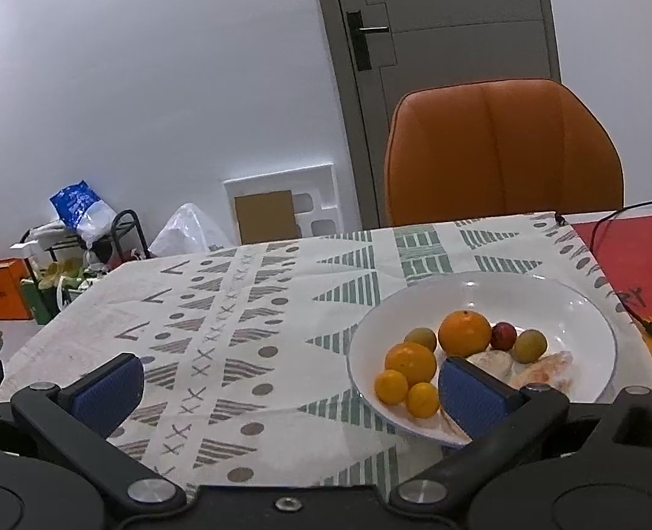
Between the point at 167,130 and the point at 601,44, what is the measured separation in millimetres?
1690

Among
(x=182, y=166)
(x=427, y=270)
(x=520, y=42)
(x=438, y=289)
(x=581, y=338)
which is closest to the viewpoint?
(x=581, y=338)

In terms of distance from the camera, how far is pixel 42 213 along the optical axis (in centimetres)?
203.8

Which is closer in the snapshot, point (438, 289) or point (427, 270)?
point (438, 289)

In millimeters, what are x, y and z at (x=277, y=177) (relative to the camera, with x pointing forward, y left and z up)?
(1827, 193, 353)

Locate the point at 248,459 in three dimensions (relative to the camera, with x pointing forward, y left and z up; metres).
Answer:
(0.309, 0.054, -0.140)

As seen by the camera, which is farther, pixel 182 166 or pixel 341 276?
pixel 182 166

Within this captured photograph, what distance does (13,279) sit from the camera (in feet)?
6.799

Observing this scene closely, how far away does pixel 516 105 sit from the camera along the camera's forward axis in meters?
0.807

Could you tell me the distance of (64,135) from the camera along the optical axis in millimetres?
1849

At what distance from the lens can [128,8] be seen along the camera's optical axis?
158.0 centimetres

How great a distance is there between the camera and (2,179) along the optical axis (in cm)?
197.1

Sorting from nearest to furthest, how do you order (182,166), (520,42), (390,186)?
1. (390,186)
2. (520,42)
3. (182,166)

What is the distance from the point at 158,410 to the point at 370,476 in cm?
19.6

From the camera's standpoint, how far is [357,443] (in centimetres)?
30.8

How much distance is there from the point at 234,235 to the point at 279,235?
199 millimetres

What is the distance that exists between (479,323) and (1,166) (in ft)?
8.116

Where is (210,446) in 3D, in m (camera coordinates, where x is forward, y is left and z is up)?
(0.326, 0.086, -0.140)

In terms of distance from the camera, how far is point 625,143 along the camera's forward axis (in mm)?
1158

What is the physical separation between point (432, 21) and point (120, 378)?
175.2 cm

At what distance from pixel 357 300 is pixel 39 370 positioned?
36.6 centimetres

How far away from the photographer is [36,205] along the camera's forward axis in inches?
79.57

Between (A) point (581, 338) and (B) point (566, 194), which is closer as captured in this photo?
(A) point (581, 338)
